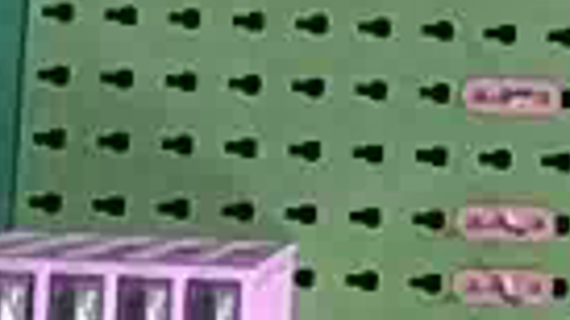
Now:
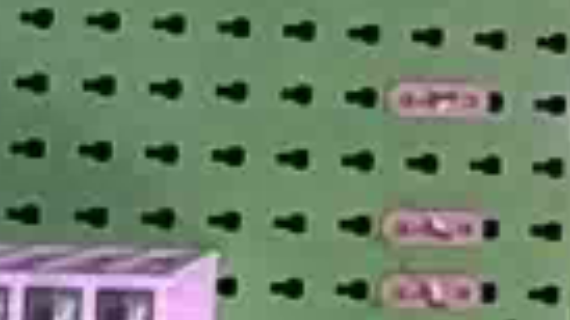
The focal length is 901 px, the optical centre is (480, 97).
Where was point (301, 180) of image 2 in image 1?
[376, 175]
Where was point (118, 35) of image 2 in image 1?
[199, 31]
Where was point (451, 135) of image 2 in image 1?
[523, 131]
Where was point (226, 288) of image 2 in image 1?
[304, 280]
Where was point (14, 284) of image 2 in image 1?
[109, 273]
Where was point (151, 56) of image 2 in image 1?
[231, 52]
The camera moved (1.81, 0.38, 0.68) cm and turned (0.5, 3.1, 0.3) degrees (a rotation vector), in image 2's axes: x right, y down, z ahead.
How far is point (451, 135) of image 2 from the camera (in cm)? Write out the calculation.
Match in image 1: (523, 131)
Lens distortion: small
With the camera's turn undone = (523, 131) rotated by (-0.5, -3.1, -0.3) degrees = (474, 139)
Shift in x = 474 − 451 = 23 px
Pixels from centre = 474 − 480 = -6 px
Depth = (focal length × move right − pixels from centre × move ahead) / shift = (901 × 1.81 − (-6) × 0.68) / 23 = (1630.81 − (-4.08)) / 23 = 1634.89 / 23 = 71.1 cm
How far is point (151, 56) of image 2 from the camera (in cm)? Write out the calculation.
Match in image 1: (231, 52)
Lens distortion: small
With the camera's turn undone = (231, 52) rotated by (-0.5, -3.1, -0.3) degrees = (178, 61)
Shift in x = 178 − 151 = 27 px
Pixels from centre = 178 − 480 = -302 px
Depth = (focal length × move right − pixels from centre × move ahead) / shift = (901 × 1.81 − (-302) × 0.68) / 27 = (1630.81 − (-205.36)) / 27 = 1836.17 / 27 = 68.0 cm
